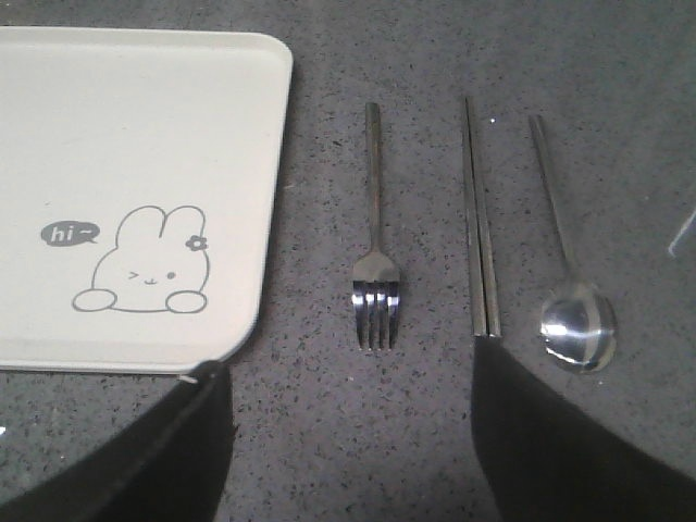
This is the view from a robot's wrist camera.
**Question:** Looking at a transparency of this image from its reverse side, is the white plate located at <141, 136> to the left or right?
[a] left [b] right
**Answer:** [b] right

**Question:** If the white plate located at <141, 136> were shoved to the right across the picture, would it head toward the edge or the middle?
[a] the edge [b] the middle
**Answer:** [b] the middle

